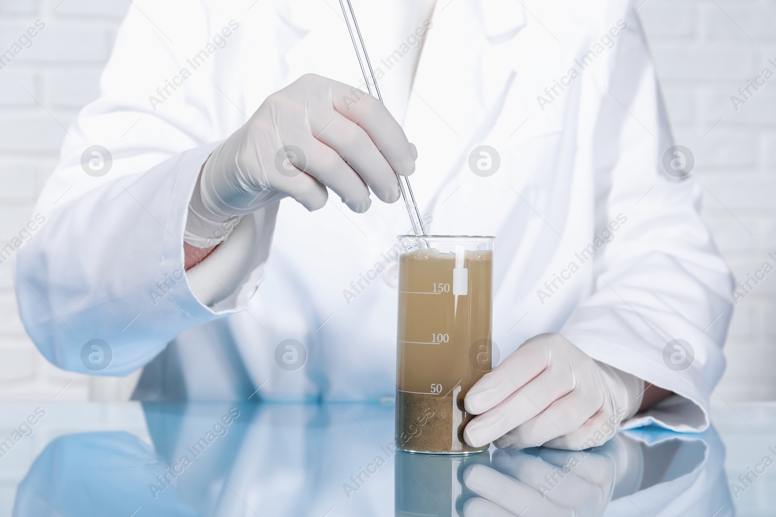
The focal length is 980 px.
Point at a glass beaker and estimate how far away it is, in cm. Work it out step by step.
Position in the image: (441, 337)
Opposite edges: (430, 452), (450, 236)
Size in the image = sqrt((450 - 430)^2 + (452 - 236)^2) = 217 px
Actual size: about 11.5 cm
Distance from the camera = focal length * actual size / size in the image = 980 * 11.5 / 217 = 51.9 cm
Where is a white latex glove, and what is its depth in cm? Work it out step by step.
Position in the image: (300, 157)
Opposite edges: (188, 206), (396, 122)
Size in the image = sqrt((396 - 188)^2 + (206 - 122)^2) = 224 px
Actual size: about 12.8 cm
Distance from the camera = focal length * actual size / size in the image = 980 * 12.8 / 224 = 56.0 cm
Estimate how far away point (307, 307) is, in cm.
73.7
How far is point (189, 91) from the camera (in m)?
0.753
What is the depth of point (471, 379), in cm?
53.0
